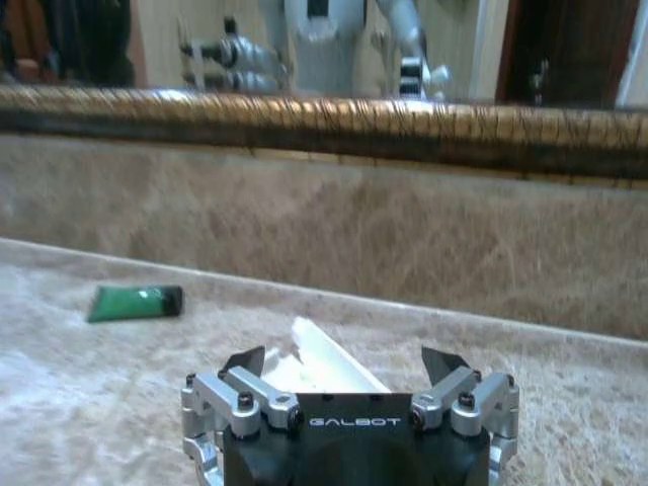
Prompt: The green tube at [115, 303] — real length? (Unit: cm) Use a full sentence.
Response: From one end to the other, the green tube at [115, 303] is roughly 10 cm.

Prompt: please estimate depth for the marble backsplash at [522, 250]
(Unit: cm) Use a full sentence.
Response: The z-distance from the camera to the marble backsplash at [522, 250] is 35 cm.

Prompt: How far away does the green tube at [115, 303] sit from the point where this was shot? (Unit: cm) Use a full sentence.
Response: In this image, the depth of the green tube at [115, 303] is roughly 37 cm.

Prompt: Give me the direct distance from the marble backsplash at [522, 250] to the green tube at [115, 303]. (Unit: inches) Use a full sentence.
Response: The direct distance between the marble backsplash at [522, 250] and the green tube at [115, 303] works out to 18 in.

